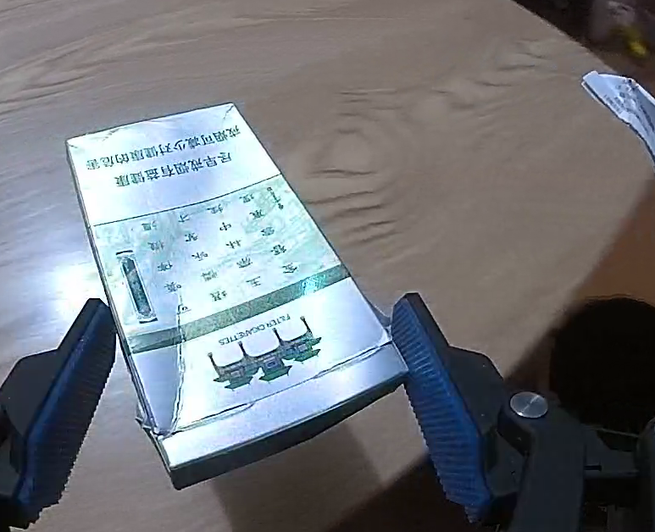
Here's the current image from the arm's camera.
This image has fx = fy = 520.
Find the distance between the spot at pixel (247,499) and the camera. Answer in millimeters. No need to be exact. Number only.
182
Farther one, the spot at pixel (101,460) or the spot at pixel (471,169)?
spot at pixel (471,169)
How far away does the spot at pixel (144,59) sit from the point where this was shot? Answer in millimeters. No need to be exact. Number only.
336
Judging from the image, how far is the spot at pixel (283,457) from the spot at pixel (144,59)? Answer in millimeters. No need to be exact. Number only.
288
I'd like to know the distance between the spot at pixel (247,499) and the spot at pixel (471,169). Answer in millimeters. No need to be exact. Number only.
223
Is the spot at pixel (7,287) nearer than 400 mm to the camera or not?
Yep
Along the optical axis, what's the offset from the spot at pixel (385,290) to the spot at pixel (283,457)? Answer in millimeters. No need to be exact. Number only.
-53
